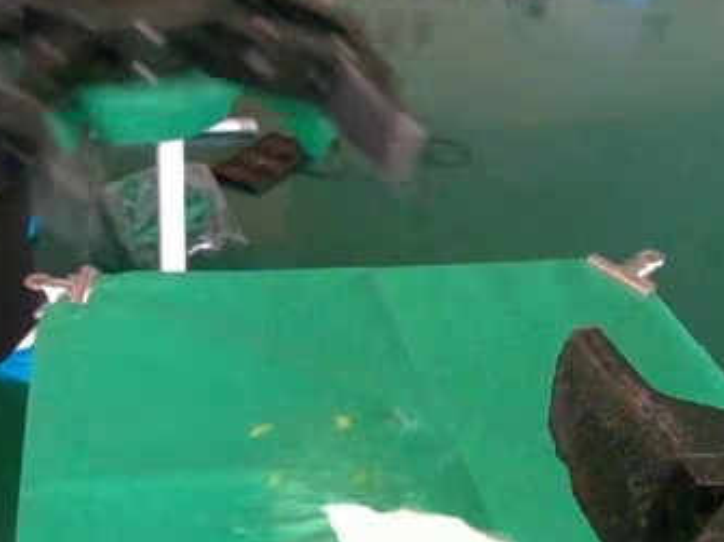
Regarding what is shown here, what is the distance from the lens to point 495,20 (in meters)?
3.566

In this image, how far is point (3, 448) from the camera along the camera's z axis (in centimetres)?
157.7

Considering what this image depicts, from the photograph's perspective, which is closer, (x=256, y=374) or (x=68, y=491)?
(x=68, y=491)

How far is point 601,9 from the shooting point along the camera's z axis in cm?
369.4

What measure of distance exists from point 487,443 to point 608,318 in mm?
223

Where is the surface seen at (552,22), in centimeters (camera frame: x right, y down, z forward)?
(65.1, -88.4, 356.1)

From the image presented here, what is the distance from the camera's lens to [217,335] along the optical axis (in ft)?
2.770

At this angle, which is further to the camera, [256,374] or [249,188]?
[249,188]

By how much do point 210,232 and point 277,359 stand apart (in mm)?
1467

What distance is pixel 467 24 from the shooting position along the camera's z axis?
349.6 centimetres

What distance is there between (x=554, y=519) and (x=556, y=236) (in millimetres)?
1683

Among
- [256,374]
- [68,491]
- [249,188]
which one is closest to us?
[68,491]

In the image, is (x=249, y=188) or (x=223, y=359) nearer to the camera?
(x=223, y=359)

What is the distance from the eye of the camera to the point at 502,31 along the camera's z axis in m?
3.455

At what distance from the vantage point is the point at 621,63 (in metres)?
3.267

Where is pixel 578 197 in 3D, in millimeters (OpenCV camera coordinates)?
(519, -182, 2495)

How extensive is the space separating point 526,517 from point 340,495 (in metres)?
0.130

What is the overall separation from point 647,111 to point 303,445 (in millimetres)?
2446

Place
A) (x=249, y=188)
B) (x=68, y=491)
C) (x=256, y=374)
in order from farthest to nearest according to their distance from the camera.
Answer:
(x=249, y=188) > (x=256, y=374) > (x=68, y=491)

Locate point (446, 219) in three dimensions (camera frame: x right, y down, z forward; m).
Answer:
(0.191, -0.125, 2.375)

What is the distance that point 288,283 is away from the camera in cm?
92.9

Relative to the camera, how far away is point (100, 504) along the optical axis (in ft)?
2.153

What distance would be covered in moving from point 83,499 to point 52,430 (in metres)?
0.083
